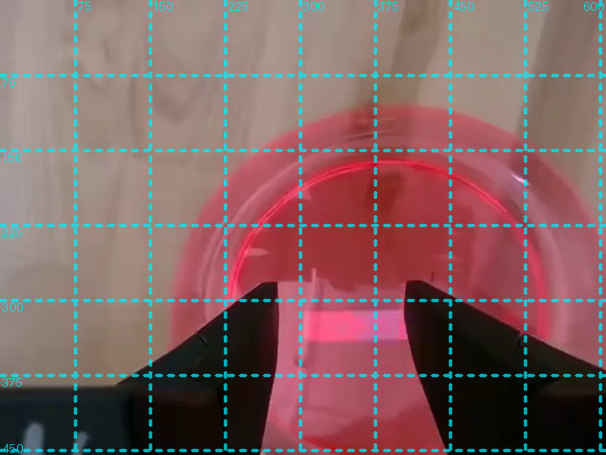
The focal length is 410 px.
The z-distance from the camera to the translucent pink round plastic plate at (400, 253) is sixteen centimetres.
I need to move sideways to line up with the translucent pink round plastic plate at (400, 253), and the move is three centimetres right.
